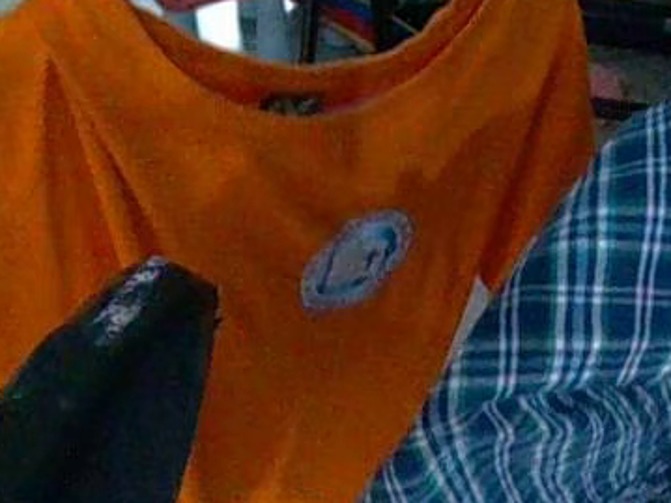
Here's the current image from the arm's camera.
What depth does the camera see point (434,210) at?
Around 39.2 cm

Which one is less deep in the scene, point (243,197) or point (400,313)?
Point (243,197)

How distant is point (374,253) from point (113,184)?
Around 14.7 cm

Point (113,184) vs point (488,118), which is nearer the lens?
Point (113,184)

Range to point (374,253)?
Around 38.5 cm

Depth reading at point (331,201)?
Around 34.4 cm

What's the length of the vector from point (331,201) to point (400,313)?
Around 11.6 cm

